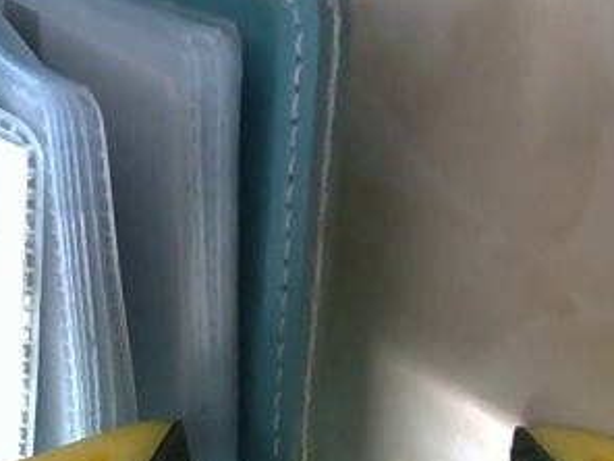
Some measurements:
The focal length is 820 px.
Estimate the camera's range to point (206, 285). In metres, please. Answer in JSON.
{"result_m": 0.093}
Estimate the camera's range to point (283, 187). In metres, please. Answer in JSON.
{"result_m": 0.089}
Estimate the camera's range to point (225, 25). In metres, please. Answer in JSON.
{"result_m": 0.085}
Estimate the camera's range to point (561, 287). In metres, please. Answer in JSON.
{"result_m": 0.084}
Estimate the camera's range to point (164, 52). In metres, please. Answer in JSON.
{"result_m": 0.083}
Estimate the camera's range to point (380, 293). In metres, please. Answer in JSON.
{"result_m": 0.101}
